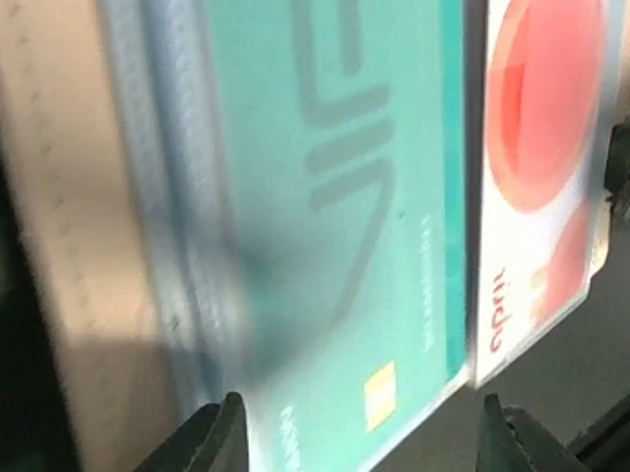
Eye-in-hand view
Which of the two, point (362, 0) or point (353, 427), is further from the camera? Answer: Point (353, 427)
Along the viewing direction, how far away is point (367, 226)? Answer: 0.110 meters
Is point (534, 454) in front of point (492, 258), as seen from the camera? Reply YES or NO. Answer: YES
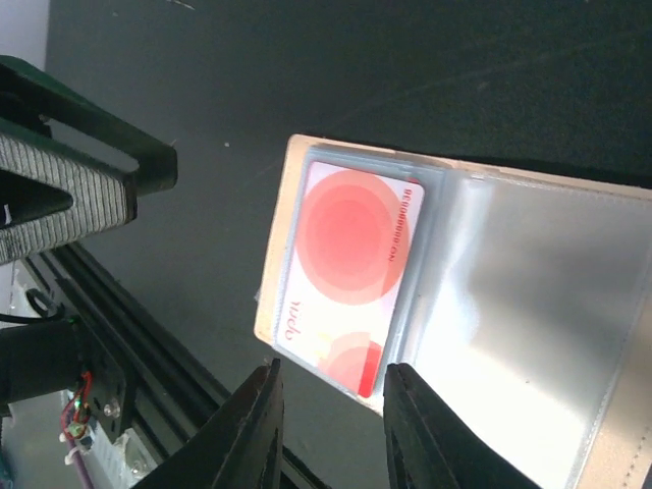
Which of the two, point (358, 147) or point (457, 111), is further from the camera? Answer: Point (358, 147)
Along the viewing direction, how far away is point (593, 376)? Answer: 0.111 meters
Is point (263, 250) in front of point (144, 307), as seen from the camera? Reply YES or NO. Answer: YES
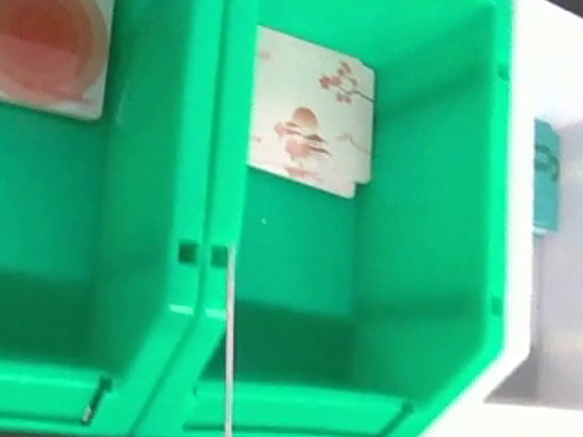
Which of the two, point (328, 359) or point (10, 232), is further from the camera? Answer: Point (328, 359)
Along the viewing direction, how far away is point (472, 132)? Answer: 0.282 meters
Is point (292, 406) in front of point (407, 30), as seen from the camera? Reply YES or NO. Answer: YES
